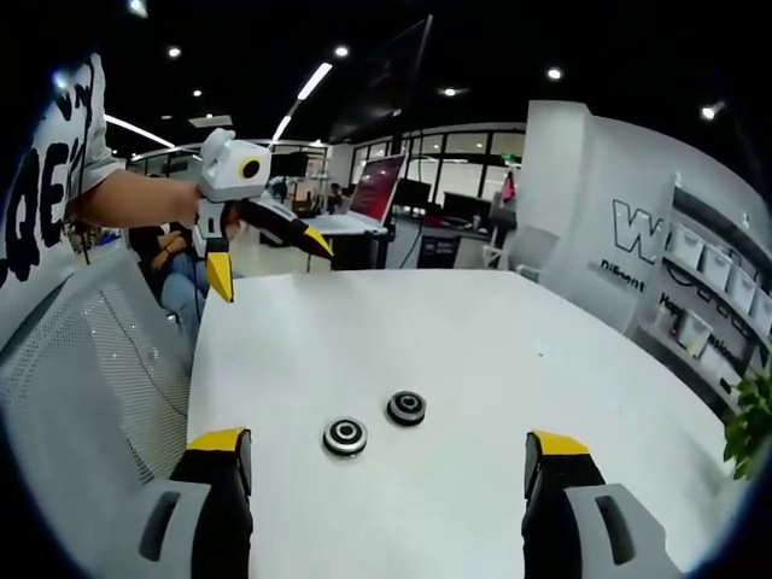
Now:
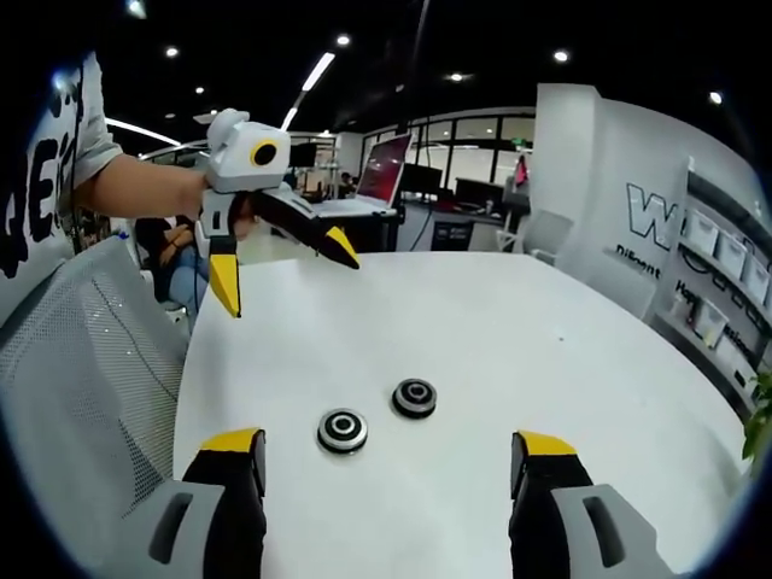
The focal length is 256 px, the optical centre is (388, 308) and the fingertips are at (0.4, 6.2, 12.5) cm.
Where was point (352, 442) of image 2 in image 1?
[354, 446]
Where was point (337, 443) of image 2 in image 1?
[340, 447]
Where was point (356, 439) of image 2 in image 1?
[357, 444]
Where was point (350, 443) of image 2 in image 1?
[352, 447]
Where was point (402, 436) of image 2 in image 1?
[396, 442]
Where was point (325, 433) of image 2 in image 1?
[330, 438]
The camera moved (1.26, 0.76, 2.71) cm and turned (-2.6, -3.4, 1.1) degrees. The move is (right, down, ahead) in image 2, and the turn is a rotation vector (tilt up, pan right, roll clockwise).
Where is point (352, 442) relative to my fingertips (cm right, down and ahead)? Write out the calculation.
In image 1: (354, 446)
Lens distortion: large, but it mostly cancels out here
With the camera's turn undone = (354, 446) rotated by (2.6, 3.4, -1.1) degrees = (372, 431)
Shift in x = 372 - 352 = 20 px
Pixels from centre = 372 - 388 = -16 px
Depth = (focal length * move right - pixels from centre * move ahead) / shift = (256 * 1.26 - (-16) * 2.71) / 20 = (322.56 - (-43.36)) / 20 = 365.92 / 20 = 18.3 cm
Right of the camera ~ -2.8 cm
Down from the camera ~ 10.7 cm
Offset = (right, down, depth) - fingertips = (-2.8, 10.7, 18.3) - (0.4, 6.2, 12.5) = (-3.2, 4.5, 5.8) cm
If I closed now, would that point be between the fingertips? no
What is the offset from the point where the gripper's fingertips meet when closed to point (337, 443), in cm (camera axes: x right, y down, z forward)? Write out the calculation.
In image 1: (340, 447)
Lens distortion: large, but it mostly cancels out here
With the camera's turn undone = (340, 447) rotated by (2.6, 3.4, -1.1) degrees = (359, 432)
Shift in x = 359 - 337 = 22 px
Pixels from centre = 359 - 388 = -29 px
Depth = (focal length * move right - pixels from centre * move ahead) / shift = (256 * 1.26 - (-29) * 2.71) / 22 = (322.56 - (-78.59)) / 22 = 401.15 / 22 = 18.2 cm
Right of the camera ~ -4.1 cm
Down from the camera ~ 10.8 cm
Offset = (right, down, depth) - fingertips = (-4.1, 10.8, 18.2) - (0.4, 6.2, 12.5) = (-4.5, 4.6, 5.7) cm
If I closed now, would that point be between the fingertips? no
